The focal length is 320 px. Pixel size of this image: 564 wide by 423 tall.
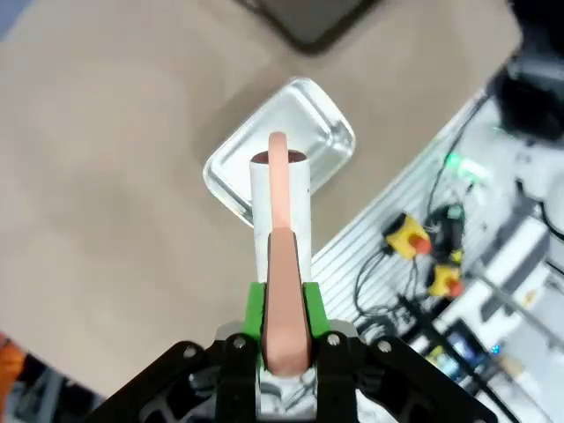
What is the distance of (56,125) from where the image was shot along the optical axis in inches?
13.66

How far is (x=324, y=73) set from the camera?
0.419 meters

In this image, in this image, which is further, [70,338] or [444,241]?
[444,241]

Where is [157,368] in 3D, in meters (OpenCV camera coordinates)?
(-0.042, 0.051, 0.094)

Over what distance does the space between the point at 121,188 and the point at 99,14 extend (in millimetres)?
244

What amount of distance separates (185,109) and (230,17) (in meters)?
0.138

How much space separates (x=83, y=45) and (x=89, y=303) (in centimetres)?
39.9

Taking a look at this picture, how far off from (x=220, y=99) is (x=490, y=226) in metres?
0.878

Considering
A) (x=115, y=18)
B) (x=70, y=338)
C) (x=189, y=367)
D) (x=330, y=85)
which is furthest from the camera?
(x=70, y=338)

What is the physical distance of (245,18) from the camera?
0.364 meters

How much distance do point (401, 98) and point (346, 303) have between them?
0.529m

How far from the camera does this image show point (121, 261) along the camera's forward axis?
1.461 ft

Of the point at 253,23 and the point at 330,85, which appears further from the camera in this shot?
the point at 330,85

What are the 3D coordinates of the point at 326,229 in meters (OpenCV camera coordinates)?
(0.073, 0.021, 0.516)

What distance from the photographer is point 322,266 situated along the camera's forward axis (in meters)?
0.730

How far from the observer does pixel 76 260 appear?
424 millimetres

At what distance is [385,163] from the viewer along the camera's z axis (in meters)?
0.499

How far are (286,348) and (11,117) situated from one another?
18.60 inches

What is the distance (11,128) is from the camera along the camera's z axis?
324mm

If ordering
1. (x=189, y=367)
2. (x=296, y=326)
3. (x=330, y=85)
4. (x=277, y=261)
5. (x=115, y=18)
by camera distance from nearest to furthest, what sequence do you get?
(x=189, y=367) < (x=296, y=326) < (x=277, y=261) < (x=115, y=18) < (x=330, y=85)

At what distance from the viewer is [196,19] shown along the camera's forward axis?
0.349 meters

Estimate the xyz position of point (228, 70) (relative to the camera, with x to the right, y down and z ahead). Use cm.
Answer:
(-6.9, -19.2, 38.7)

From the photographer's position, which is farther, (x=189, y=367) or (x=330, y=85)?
(x=330, y=85)
